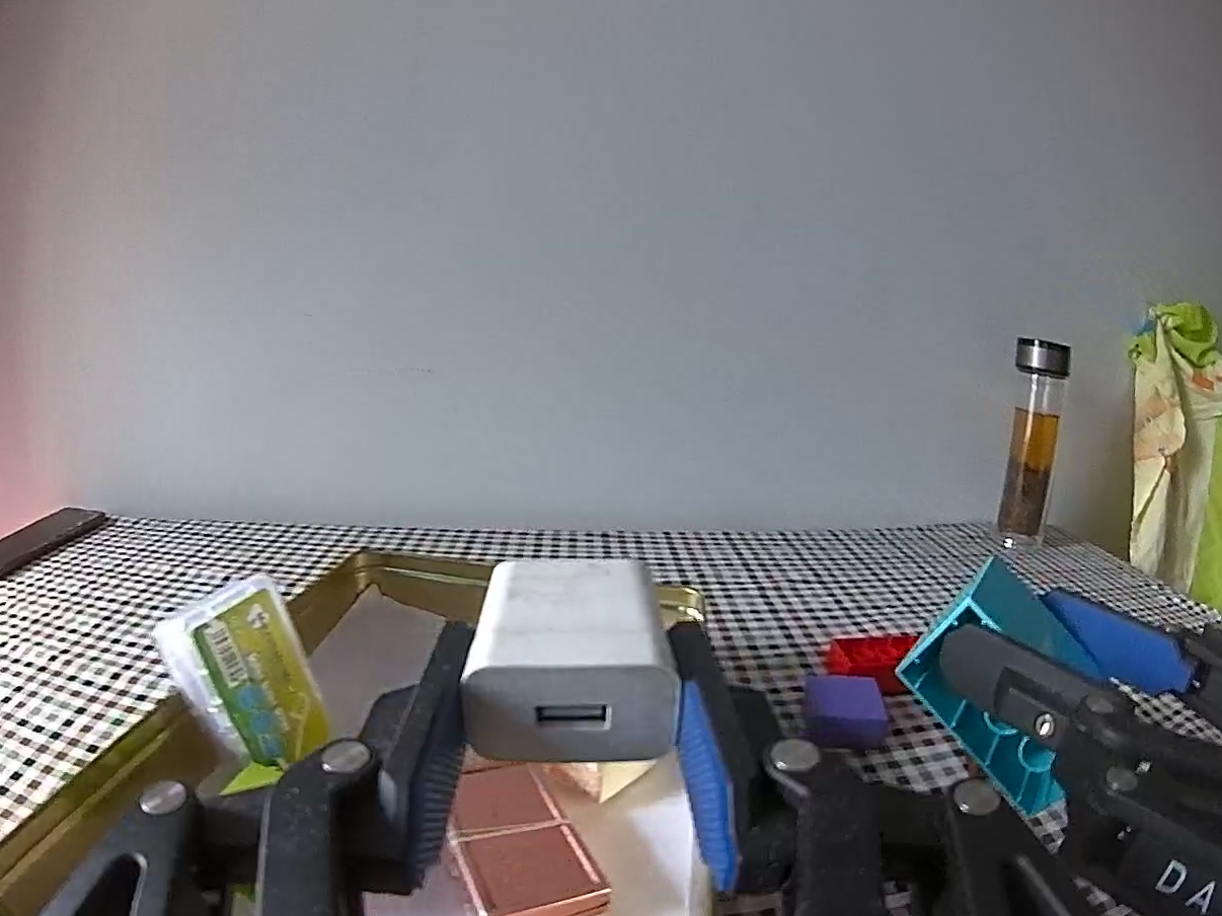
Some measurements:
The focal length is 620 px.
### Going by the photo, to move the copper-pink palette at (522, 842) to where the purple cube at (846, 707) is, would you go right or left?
right

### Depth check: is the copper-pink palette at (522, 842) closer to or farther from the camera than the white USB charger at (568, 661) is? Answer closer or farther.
farther

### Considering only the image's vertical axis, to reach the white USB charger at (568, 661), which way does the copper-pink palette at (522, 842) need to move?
up

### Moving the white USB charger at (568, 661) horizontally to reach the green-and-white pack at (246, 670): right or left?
left

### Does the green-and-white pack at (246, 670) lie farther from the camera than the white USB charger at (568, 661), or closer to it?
farther

